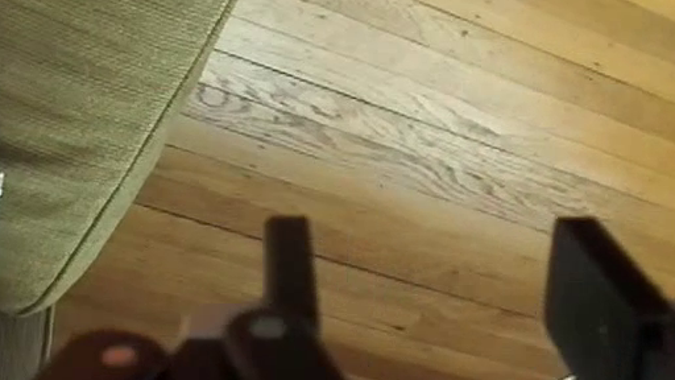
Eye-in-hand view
1. Quick one: depth of point <285, 260>? Tell me briefly.
The camera sees point <285, 260> at a depth of 0.15m.
2. Taking depth into account, what's the distance between point <447, 256> and point <292, 73>? Tell me briefly.
The distance from point <447, 256> to point <292, 73> is 0.43m.
3. What depth would a depth sensor at the camera report for point <297, 29>? Tell me briefly.
In this image, the depth of point <297, 29> is roughly 1.27m.
4. Is it the case that point <292, 73> lies farther from the camera than point <541, 279>? Answer yes or no.
No.
5. Need depth of point <670, 57> from the camera. Answer in a sentence.
The distance from the camera to point <670, 57> comes out to 1.40m.
6. What's the spatial distance between point <285, 260> and point <670, 57>? Answer in a sentence.
A straight line from point <285, 260> to point <670, 57> would be 1.36m long.
7. Work out how far point <297, 29> is from point <541, 279>. Tell me briefly.
Point <297, 29> and point <541, 279> sit about 0.63m from each other.
